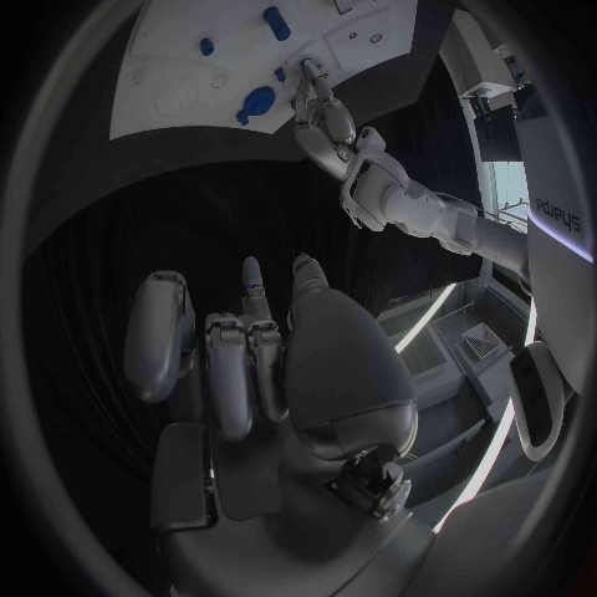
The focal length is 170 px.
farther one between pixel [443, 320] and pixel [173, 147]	pixel [443, 320]
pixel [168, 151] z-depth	211 millimeters
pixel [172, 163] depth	250 millimeters
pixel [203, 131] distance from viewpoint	228 millimeters
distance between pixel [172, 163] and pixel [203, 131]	90 millimeters
